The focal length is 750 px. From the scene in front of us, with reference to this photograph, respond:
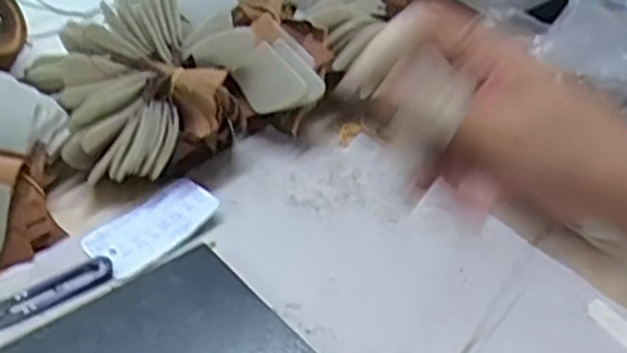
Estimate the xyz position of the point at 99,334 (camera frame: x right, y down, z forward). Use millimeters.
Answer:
(-137, 101, 474)

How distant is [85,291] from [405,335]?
8.94 inches

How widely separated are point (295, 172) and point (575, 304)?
0.244 m

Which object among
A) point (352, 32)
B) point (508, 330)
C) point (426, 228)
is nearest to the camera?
point (508, 330)

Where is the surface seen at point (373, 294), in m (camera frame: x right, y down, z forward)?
(0.044, 0.087, 0.558)

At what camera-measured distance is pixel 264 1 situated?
717mm

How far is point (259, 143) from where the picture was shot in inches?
26.28

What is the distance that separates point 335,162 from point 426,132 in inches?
12.96

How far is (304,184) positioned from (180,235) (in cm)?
12.2

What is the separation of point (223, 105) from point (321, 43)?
0.363ft

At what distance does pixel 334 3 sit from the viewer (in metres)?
0.658

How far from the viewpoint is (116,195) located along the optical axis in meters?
0.589

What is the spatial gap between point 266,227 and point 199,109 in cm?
10.9

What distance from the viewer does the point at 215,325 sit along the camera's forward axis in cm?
49.3

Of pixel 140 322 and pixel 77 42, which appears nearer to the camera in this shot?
pixel 140 322

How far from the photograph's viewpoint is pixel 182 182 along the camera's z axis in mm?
599

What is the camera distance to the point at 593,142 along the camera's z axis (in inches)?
12.66

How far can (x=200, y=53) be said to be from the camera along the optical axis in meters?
0.651

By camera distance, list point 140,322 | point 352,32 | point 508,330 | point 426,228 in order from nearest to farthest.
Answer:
point 140,322 < point 508,330 < point 426,228 < point 352,32

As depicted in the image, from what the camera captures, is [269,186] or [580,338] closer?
[580,338]

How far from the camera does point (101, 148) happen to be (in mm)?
591

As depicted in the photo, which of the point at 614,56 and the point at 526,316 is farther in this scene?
the point at 614,56

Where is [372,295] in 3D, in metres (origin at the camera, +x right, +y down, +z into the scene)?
(0.043, 0.088, 0.558)
